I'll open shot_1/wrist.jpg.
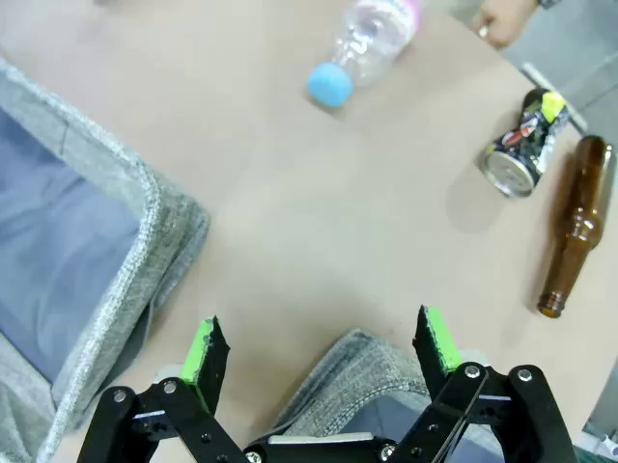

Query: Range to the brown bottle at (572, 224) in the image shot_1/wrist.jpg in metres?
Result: 0.257
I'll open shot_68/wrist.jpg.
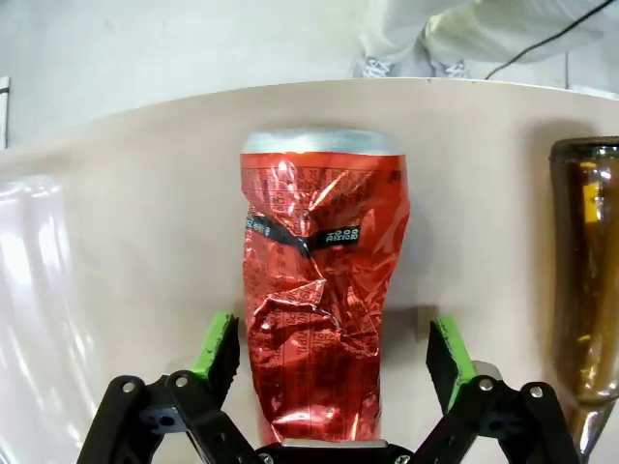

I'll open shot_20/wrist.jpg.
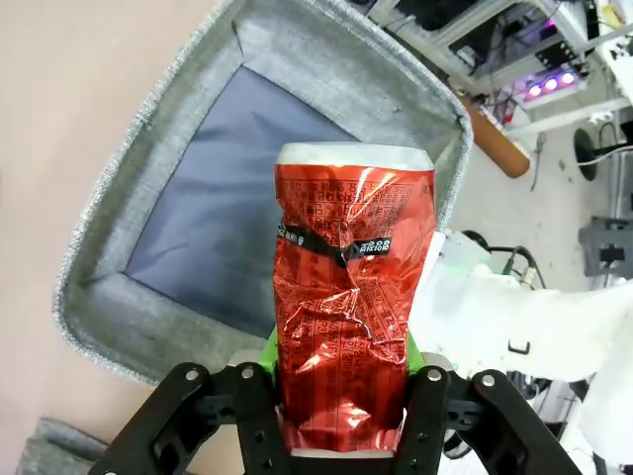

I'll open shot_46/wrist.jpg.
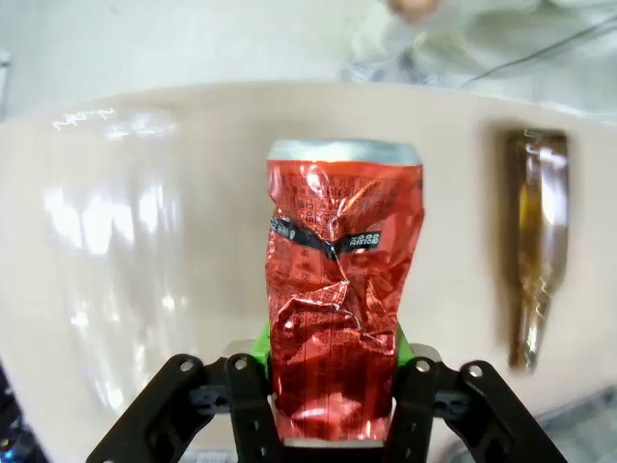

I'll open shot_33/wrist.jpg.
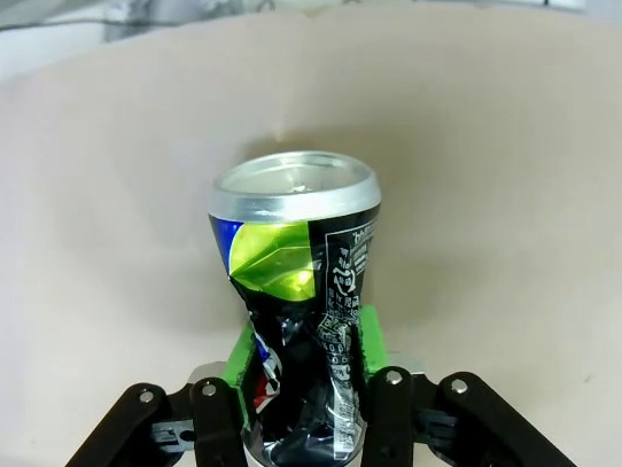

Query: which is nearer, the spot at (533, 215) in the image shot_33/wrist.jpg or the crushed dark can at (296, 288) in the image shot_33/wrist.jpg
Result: crushed dark can at (296, 288) in the image shot_33/wrist.jpg
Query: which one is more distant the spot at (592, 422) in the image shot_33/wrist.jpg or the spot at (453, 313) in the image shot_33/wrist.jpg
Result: spot at (592, 422) in the image shot_33/wrist.jpg
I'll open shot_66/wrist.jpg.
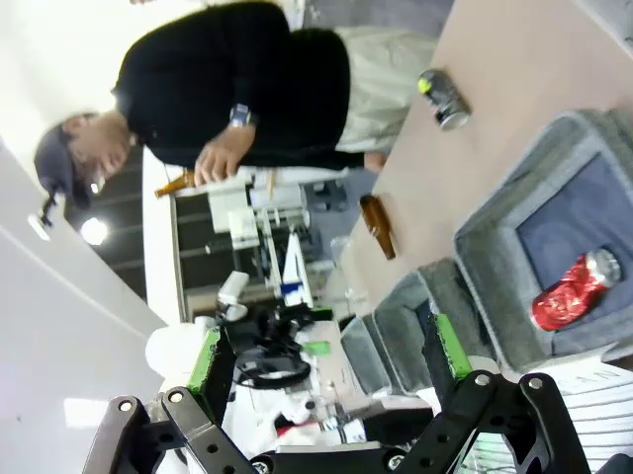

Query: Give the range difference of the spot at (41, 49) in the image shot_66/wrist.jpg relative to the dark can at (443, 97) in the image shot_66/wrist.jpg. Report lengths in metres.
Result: 2.041
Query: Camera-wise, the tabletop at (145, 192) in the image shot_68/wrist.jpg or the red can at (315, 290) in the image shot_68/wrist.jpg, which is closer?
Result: red can
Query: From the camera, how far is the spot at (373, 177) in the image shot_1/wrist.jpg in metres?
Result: 0.269
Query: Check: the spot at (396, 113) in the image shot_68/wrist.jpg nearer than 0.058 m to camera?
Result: No
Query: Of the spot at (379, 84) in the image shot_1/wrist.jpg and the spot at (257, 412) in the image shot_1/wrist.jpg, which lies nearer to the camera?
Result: spot at (257, 412) in the image shot_1/wrist.jpg
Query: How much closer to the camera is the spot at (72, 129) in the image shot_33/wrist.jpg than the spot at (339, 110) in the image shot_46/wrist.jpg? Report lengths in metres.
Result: 0.073
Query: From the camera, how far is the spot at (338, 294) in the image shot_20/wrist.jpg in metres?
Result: 0.101
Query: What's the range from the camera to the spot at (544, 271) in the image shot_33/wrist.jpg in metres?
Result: 0.164
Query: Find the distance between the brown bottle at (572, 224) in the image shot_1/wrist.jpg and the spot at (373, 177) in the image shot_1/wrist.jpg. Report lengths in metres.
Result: 0.193
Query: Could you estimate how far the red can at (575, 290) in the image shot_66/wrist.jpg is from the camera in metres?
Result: 0.331
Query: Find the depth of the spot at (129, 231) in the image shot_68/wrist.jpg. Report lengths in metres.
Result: 0.143
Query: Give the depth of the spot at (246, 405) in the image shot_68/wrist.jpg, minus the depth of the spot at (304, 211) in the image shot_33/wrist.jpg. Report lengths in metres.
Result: 0.061
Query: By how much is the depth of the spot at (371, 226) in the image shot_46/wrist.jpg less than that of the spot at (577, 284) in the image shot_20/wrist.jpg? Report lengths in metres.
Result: 1.717
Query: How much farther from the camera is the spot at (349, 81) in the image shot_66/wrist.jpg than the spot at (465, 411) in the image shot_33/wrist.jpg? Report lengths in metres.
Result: 0.710
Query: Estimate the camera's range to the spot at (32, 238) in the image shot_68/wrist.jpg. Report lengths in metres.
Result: 0.147
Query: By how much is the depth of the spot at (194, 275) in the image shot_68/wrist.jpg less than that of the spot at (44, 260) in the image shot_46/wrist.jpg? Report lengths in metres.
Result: 0.082
